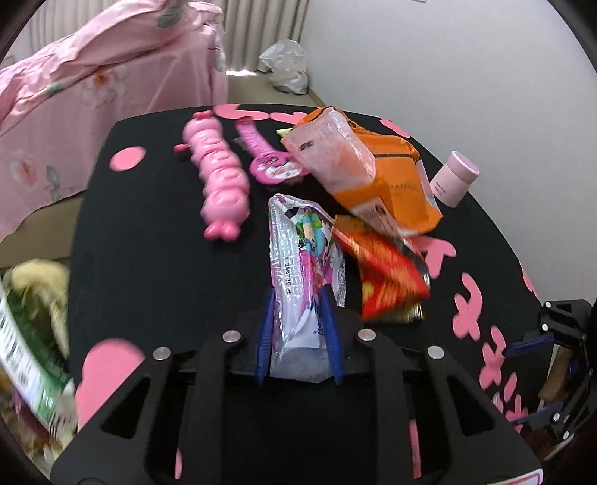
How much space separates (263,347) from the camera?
0.075 m

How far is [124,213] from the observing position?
0.144 m

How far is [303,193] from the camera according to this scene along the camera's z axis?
0.651ft

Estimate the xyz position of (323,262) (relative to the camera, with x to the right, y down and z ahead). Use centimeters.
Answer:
(1.6, 1.4, 12.9)

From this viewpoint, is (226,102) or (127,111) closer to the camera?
(127,111)

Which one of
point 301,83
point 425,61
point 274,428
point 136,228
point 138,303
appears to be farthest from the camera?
point 301,83

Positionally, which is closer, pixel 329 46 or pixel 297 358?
pixel 297 358

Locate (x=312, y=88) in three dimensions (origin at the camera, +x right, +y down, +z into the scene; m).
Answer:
(0.121, -1.122, 1.452)

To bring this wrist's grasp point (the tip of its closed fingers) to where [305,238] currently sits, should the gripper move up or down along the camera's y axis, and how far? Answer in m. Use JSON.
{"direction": "up", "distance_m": 0.034}

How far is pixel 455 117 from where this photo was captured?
53.2cm

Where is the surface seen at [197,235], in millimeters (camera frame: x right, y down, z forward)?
(-68, -2, 149)

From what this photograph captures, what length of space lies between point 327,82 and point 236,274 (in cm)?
154.3

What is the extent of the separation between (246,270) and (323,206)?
8.9 centimetres

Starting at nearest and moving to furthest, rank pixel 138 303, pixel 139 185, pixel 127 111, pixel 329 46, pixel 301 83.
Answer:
pixel 138 303
pixel 139 185
pixel 127 111
pixel 329 46
pixel 301 83

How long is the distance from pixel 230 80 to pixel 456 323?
2.043 metres

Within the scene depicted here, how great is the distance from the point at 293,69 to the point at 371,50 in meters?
0.726

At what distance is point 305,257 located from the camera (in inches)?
4.71

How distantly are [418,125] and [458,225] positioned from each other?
0.663 metres

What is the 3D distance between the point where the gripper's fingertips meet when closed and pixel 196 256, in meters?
0.069

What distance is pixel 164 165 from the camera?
183 millimetres

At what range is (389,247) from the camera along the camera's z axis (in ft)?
0.483

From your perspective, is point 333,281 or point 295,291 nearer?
point 295,291

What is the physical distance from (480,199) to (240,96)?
4.923ft

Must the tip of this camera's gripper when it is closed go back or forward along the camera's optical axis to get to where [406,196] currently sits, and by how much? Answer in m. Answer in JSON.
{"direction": "forward", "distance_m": 0.050}

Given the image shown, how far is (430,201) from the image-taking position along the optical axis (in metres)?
0.209

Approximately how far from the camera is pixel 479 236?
0.245 metres

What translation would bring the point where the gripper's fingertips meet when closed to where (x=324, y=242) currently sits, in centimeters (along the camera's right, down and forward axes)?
(1.7, -3.2, 0.5)
